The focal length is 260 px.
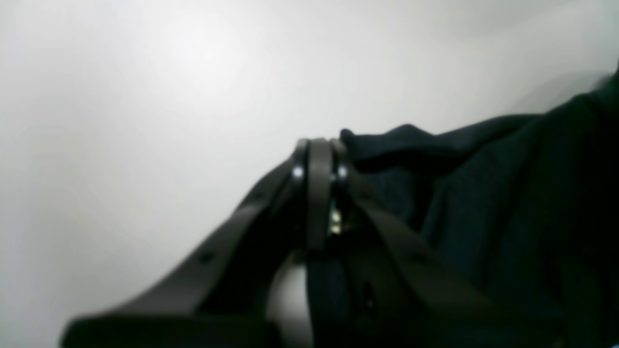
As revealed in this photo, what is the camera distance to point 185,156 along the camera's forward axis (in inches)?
4.68

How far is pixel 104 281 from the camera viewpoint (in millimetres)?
114

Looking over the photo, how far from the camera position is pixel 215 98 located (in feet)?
0.395

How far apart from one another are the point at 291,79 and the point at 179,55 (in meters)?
0.051

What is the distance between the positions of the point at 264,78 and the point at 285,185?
0.199ft

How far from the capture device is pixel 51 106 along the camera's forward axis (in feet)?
0.361

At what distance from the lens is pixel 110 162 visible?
0.375 ft

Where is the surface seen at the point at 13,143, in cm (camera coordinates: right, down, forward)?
(-12.7, -1.4, 10.8)

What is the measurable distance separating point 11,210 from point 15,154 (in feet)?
0.077

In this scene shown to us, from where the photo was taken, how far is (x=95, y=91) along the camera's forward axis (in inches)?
4.43

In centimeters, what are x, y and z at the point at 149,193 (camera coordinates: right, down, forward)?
(-7.4, 0.7, 11.7)

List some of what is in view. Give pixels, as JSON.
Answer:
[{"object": "shirt", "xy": [484, 193]}]

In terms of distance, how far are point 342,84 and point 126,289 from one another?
0.450 feet

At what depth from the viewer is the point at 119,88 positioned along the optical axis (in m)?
0.114

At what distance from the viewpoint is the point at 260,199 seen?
84 millimetres
